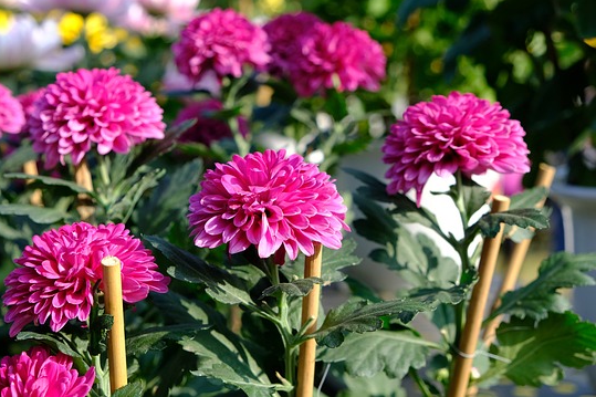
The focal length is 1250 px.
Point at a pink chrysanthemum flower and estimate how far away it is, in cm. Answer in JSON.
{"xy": [74, 273], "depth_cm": 69.1}
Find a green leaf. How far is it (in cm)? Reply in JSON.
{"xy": [379, 312], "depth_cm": 71.9}
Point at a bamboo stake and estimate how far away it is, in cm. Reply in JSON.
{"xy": [516, 256], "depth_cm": 94.3}
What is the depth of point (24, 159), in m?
0.920
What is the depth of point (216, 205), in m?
0.697
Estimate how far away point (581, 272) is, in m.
0.832
